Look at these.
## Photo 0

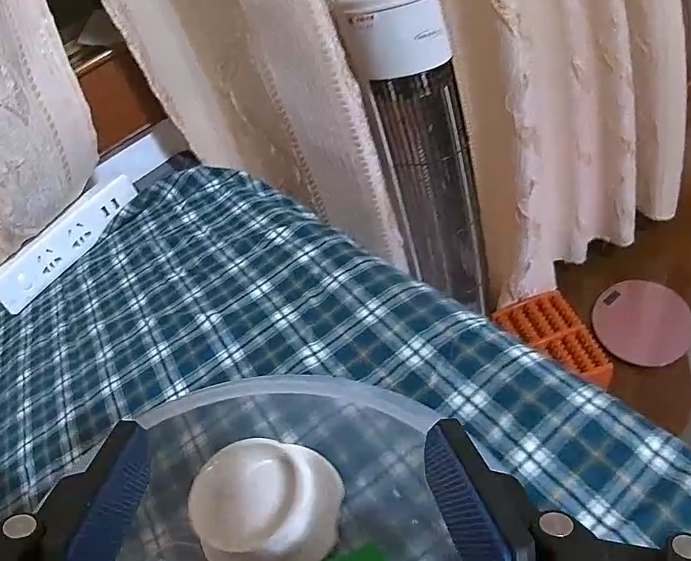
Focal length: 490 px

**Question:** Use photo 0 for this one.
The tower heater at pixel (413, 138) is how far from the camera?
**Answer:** The distance from the camera to the tower heater at pixel (413, 138) is 57 centimeters.

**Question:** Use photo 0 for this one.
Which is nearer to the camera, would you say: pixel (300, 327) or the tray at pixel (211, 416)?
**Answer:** Of pixel (300, 327) and the tray at pixel (211, 416), the camera is closer to the tray at pixel (211, 416).

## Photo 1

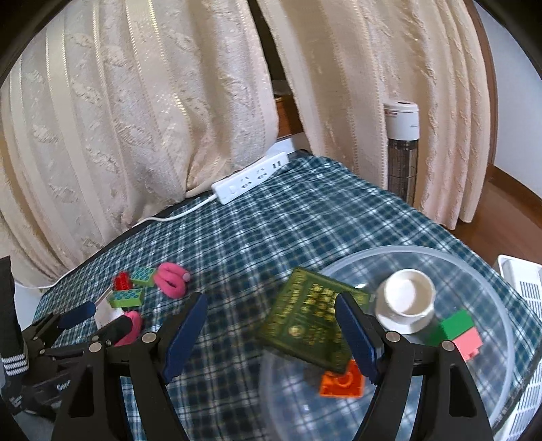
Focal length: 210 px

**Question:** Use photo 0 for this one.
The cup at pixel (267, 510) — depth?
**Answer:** Measured from the camera, the cup at pixel (267, 510) is 16 centimeters away.

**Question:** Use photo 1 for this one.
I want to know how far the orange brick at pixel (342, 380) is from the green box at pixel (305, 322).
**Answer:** The 3D distance between the orange brick at pixel (342, 380) and the green box at pixel (305, 322) comes to 6 centimeters.

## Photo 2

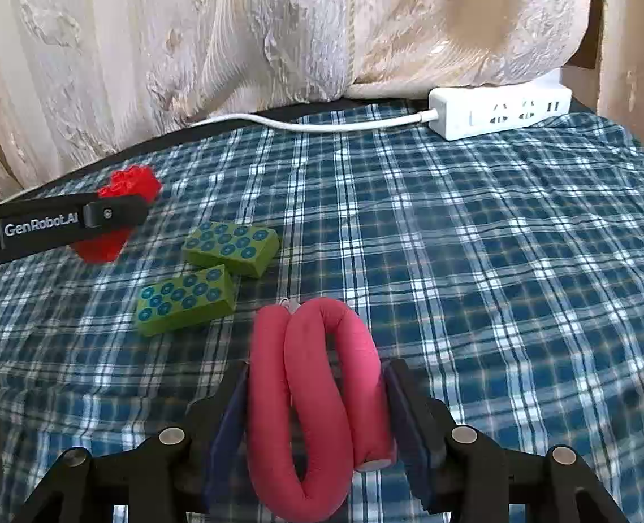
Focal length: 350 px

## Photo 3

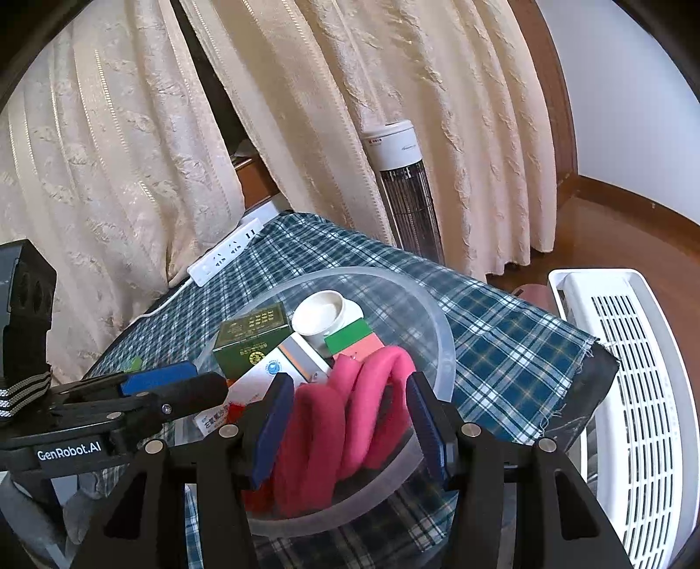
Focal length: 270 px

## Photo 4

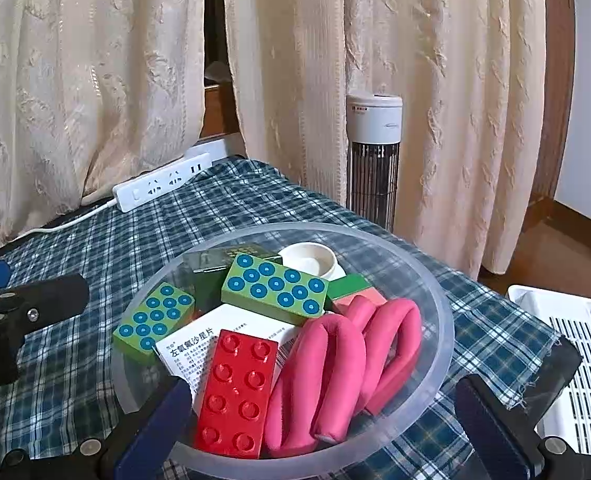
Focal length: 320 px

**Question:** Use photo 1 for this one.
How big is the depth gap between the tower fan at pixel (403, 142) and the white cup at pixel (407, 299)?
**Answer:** Subtracting the depth of the white cup at pixel (407, 299) from that of the tower fan at pixel (403, 142) gives 27 centimeters.

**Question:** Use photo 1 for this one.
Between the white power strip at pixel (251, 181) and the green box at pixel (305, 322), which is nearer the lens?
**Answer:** Measured from the camera, the closer of the green box at pixel (305, 322) and the white power strip at pixel (251, 181) is the green box.

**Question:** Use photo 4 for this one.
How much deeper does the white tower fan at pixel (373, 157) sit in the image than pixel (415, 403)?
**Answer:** The depth of the white tower fan at pixel (373, 157) exceeds that of pixel (415, 403) by 52 centimeters.

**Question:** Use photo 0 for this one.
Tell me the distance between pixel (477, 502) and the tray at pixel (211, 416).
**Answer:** A straight line from pixel (477, 502) to the tray at pixel (211, 416) would be 15 centimeters long.

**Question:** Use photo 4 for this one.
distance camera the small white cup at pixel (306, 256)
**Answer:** The depth of the small white cup at pixel (306, 256) is 27 centimeters.

